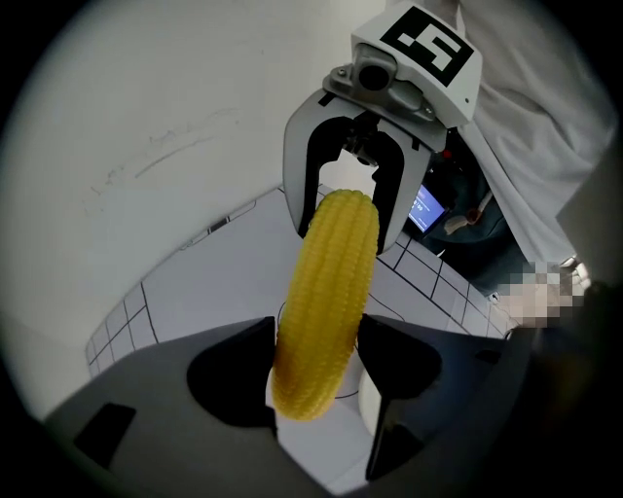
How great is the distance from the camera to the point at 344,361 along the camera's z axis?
6.3 cm

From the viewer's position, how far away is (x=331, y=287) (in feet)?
0.251

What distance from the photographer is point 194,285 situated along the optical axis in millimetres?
161

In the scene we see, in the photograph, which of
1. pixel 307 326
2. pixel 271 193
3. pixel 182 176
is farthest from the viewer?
pixel 271 193

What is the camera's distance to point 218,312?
0.480ft

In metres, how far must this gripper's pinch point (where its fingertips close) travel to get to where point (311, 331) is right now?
0.041

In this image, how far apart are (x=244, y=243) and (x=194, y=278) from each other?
0.284 ft

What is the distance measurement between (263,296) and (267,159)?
0.224m

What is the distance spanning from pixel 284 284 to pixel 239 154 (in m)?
0.204

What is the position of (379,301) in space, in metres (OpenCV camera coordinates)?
(0.082, 0.066, 0.165)

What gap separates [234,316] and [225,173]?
201 millimetres

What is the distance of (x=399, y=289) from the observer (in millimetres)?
173

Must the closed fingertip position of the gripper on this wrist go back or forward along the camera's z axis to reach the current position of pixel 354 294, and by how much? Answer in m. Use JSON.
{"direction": "back", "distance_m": 0.032}

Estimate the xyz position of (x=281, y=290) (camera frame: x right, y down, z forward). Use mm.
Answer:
(-36, 51, 169)

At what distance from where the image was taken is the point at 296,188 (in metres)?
0.094

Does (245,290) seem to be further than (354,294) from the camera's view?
Yes

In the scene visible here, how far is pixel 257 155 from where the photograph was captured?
0.695 feet

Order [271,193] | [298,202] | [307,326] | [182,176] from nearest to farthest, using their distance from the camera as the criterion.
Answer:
[307,326] < [298,202] < [182,176] < [271,193]

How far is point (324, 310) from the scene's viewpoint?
0.073 meters

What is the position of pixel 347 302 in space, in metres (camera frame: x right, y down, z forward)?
(0.019, 0.030, 0.076)

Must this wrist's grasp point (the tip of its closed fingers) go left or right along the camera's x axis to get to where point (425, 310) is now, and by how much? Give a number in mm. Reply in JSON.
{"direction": "right", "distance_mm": 142}

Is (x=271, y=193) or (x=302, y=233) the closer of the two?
(x=302, y=233)

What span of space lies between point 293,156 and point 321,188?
0.213m

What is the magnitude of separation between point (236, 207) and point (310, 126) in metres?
0.206

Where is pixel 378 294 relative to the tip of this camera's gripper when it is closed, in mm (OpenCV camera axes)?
(75, 5, 60)

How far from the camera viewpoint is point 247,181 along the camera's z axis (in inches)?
8.98
